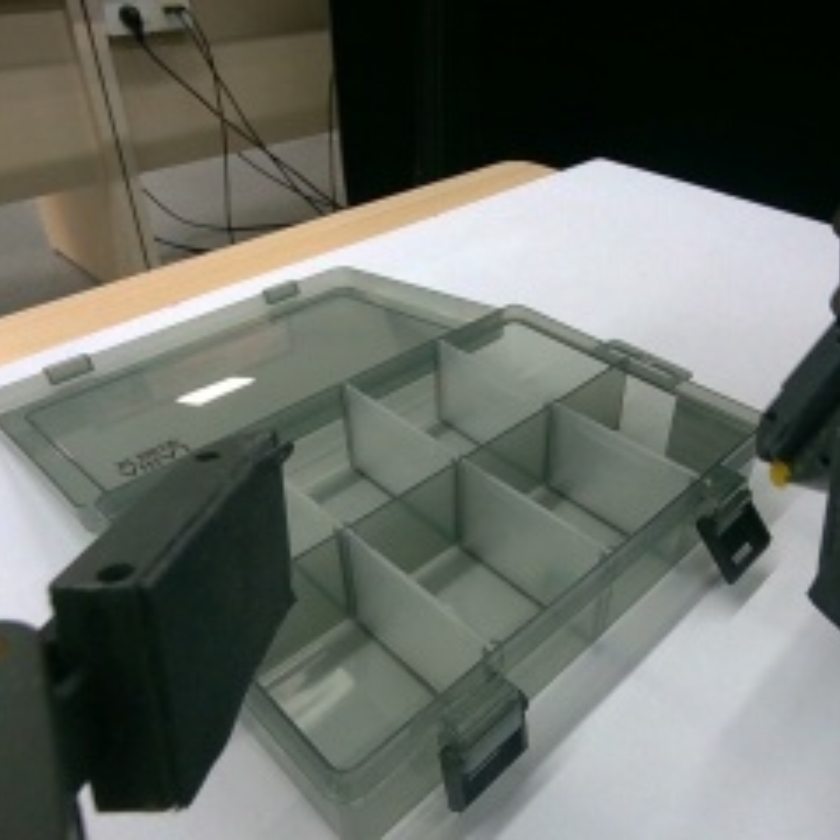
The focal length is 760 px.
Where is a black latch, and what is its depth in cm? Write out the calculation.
Location: (484, 740)
Opposite edges: (445, 772), (524, 693)
Size in the image = √((524 − 445)² + (772 − 693)²) = 112 px
Physical size ≈ 2.7 cm
Distance = focal length × physical size / size in the image = 760 × 2.7 / 112 = 18.3 cm
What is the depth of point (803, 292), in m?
0.468
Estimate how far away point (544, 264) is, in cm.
48.7
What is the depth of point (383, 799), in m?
0.184
